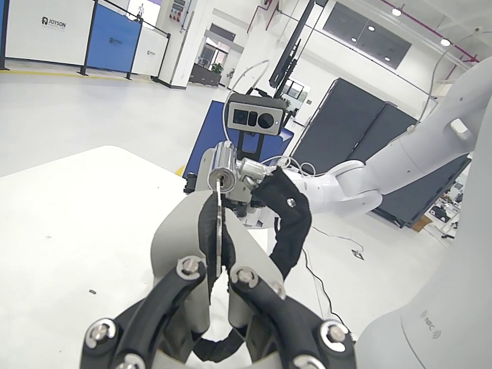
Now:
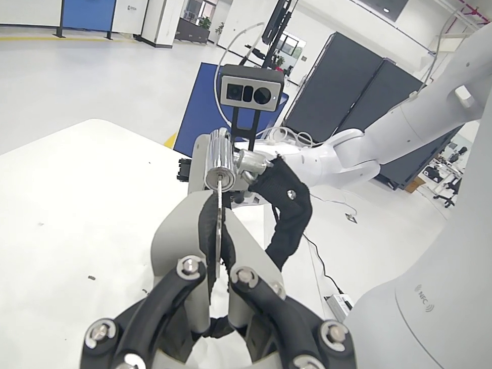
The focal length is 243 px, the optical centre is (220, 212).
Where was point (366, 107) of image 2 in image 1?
[369, 147]
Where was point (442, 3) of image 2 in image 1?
[441, 52]
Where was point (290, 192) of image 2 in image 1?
[289, 201]
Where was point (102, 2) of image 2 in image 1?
[124, 46]
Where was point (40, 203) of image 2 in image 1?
[50, 218]
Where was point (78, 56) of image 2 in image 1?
[98, 92]
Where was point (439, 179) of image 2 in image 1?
[447, 219]
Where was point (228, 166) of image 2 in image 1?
[229, 169]
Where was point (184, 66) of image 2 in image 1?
[196, 106]
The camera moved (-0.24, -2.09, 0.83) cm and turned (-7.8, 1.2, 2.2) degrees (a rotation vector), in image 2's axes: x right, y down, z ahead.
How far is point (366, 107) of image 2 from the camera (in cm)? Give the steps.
In image 1: (369, 147)
Lens distortion: small
Without the rotation = (369, 147) rotated by (7.8, -1.2, -2.2) degrees = (366, 105)
Parallax in y = 105 − 107 = -2 px, too small to triangulate
Depth by eye ≈ 345.9 cm
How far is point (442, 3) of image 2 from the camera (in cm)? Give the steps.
In image 1: (441, 52)
Lens distortion: too large to triangulate
Depth by eye ≈ 425.3 cm
